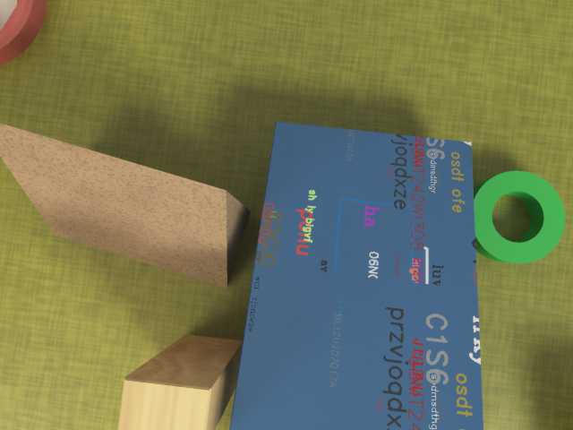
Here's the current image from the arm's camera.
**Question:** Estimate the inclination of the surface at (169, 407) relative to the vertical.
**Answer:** 90 deg

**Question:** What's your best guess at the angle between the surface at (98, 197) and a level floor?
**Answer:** 66 deg

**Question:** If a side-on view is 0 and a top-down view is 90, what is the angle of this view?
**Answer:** 86 deg

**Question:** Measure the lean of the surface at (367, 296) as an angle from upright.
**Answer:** 68 deg

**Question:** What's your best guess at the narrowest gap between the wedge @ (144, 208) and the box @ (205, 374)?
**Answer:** 0.033 meters

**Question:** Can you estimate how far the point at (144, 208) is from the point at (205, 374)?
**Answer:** 0.091 meters

